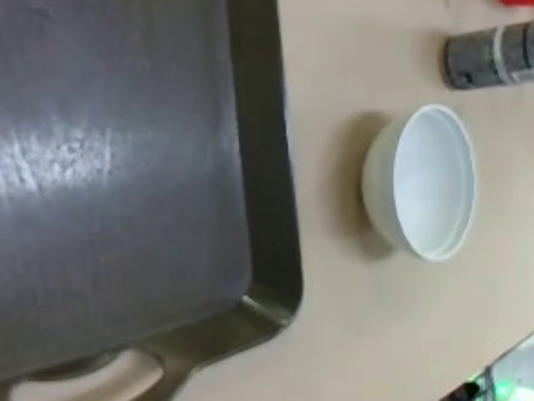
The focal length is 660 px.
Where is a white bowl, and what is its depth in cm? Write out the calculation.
Position in the image: (420, 163)
Edges: (418, 110), (418, 254)
Span in the image = 254 - 110 = 144 px
Physical span ≈ 10.4 cm
Depth = focal length * physical span / span in the image = 660 * 10.4 / 144 = 47.7 cm
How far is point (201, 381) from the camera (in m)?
0.375
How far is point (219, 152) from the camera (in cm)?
38.7
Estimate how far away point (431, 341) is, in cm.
54.1
